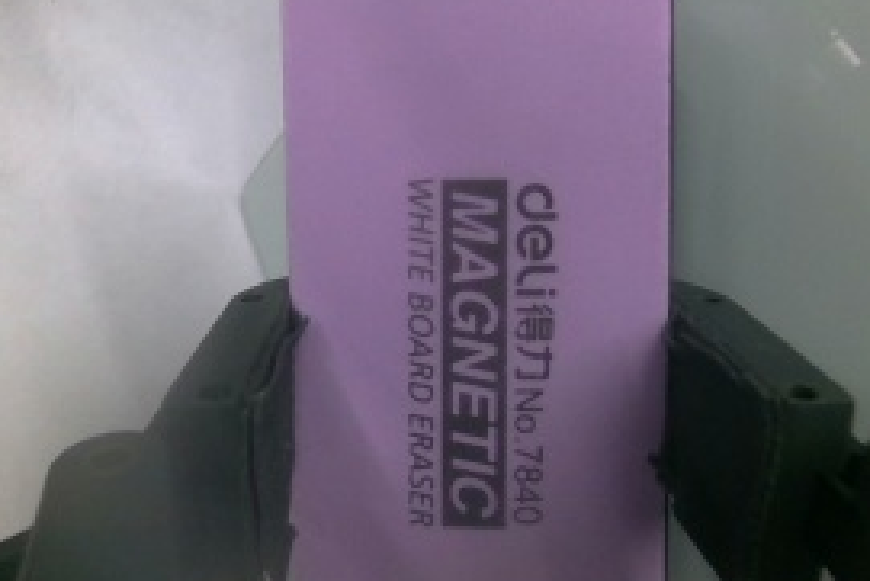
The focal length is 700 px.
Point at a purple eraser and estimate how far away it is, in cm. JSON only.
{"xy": [479, 36], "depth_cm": 7.9}
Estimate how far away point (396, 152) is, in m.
0.081
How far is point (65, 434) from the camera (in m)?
0.160
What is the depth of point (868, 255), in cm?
10.7
